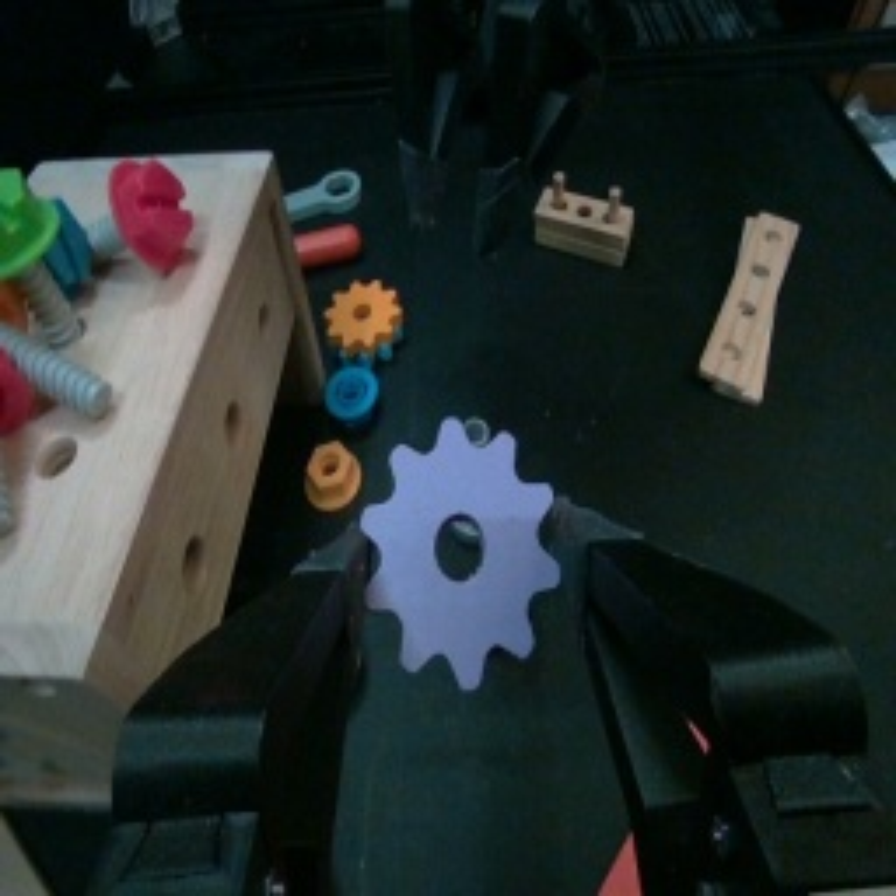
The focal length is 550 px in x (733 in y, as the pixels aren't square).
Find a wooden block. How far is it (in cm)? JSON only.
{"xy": [120, 554], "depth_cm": 16.3}
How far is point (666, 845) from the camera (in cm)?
9.8
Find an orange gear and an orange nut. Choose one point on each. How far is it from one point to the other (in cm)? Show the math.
Orange gear: at (365, 320), depth ~ 37.7 cm
Orange nut: at (330, 474), depth ~ 33.5 cm
Offset in the image plane ~ 7.9 cm
Depth offset = 37.7 - 33.5 = 4.2 cm
Distance = sqrt(offset in the image plane**2 + depth offset**2) = sqrt(7.9**2 + 4.2**2) = 8.9 cm
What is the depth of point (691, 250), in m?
0.424
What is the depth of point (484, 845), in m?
0.235
